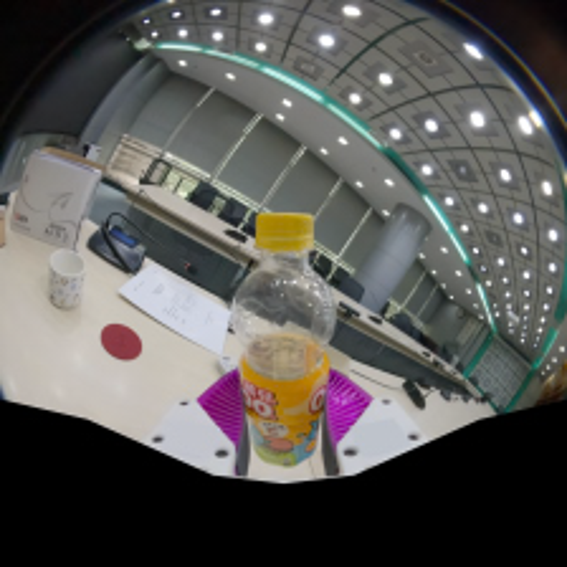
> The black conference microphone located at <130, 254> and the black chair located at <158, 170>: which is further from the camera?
The farther one is the black chair.
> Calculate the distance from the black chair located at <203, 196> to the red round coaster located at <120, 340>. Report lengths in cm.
~449.4 cm
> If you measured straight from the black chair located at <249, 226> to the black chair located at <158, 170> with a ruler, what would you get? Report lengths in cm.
I'd say 256.9 cm.
